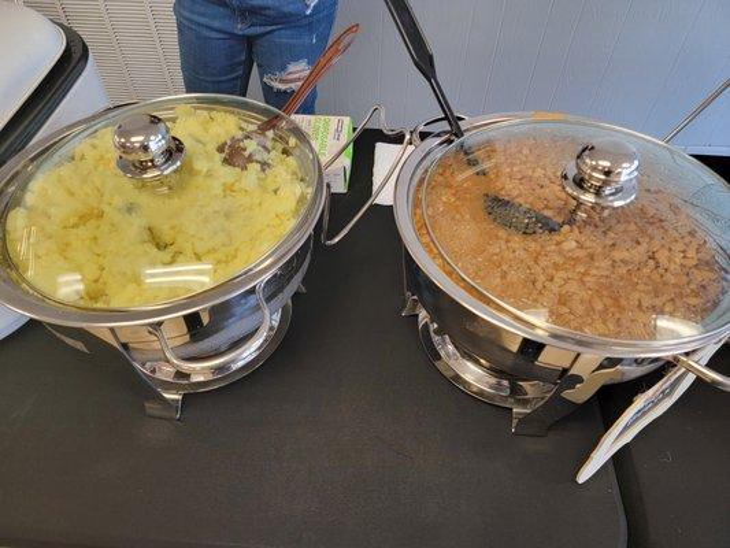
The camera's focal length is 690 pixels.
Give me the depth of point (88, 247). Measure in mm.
About 695 mm.
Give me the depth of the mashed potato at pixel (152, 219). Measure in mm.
About 706 mm.
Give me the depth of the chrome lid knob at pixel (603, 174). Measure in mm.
About 695 mm.
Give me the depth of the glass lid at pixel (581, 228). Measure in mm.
About 702 mm.
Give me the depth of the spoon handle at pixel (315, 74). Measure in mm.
About 775 mm.
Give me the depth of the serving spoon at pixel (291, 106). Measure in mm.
About 801 mm.
